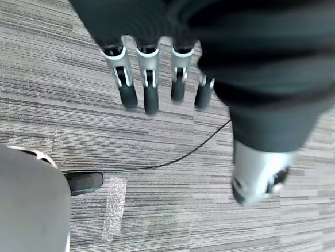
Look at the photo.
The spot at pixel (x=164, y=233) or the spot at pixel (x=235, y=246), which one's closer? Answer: The spot at pixel (x=164, y=233).
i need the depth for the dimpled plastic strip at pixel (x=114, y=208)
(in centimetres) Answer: Around 56.7 cm.
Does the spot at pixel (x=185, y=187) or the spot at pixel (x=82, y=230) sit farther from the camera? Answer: The spot at pixel (x=185, y=187).
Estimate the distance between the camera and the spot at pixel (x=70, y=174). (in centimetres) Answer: Around 52.6 cm.
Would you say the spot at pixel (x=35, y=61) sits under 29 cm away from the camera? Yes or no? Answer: No.
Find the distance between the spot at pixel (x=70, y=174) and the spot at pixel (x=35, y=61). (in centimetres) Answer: Around 37.6 cm.
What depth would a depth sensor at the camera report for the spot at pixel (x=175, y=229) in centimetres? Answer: Around 63.4 cm.
